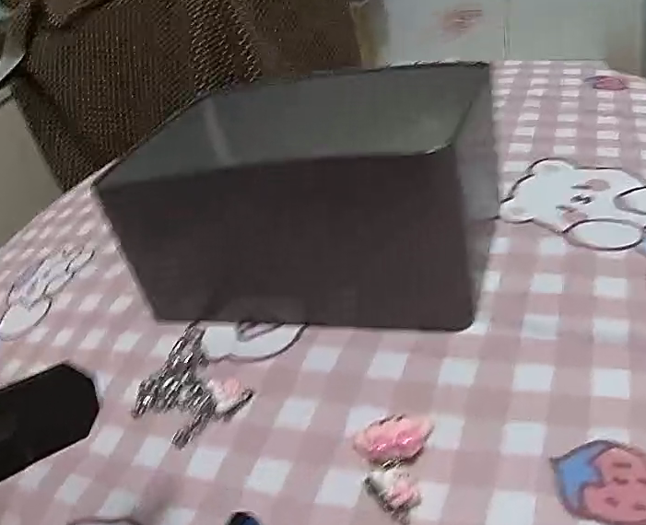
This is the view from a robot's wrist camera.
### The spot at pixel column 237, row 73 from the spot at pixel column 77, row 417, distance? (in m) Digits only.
0.779

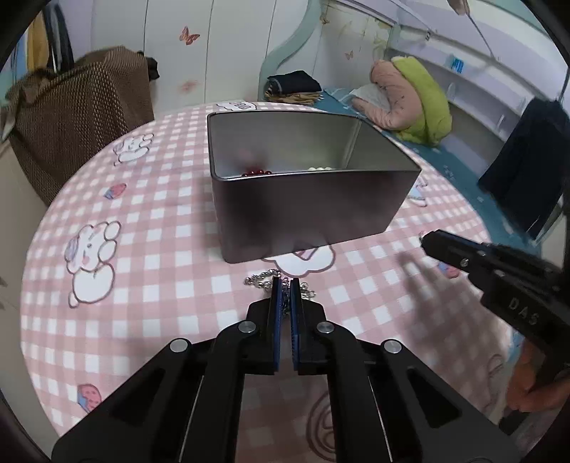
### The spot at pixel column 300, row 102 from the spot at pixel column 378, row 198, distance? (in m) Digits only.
1.298

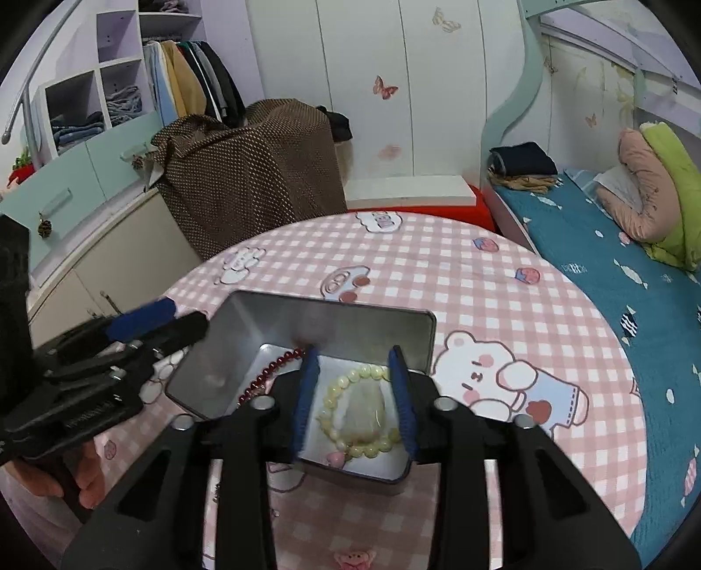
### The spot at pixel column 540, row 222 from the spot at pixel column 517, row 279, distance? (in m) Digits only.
0.805

